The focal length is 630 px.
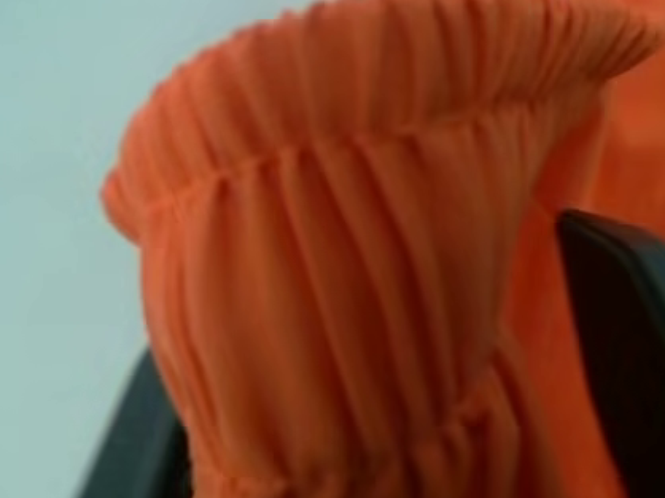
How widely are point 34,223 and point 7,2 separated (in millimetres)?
196

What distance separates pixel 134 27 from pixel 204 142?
34.0 cm

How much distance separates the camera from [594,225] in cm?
8.6

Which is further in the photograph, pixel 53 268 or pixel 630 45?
pixel 53 268

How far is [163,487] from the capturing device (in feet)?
0.210

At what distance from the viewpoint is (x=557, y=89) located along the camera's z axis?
0.227 feet

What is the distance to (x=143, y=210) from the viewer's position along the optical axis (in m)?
0.067

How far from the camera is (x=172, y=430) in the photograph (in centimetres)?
6.7

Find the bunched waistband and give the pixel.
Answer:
(346,213)

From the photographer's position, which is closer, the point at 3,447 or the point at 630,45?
the point at 630,45

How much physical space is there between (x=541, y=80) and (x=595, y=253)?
1.11 inches

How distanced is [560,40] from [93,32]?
36.5 cm

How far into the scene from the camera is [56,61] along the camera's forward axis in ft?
1.203

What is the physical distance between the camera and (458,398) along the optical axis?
66 mm

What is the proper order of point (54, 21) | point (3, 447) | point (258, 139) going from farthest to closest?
1. point (54, 21)
2. point (3, 447)
3. point (258, 139)

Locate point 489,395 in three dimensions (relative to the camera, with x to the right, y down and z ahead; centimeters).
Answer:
(1.7, 1.5, 6.7)

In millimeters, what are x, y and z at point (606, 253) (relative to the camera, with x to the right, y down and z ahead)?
(35, 1, 79)

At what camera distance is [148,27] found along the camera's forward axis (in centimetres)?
35.8
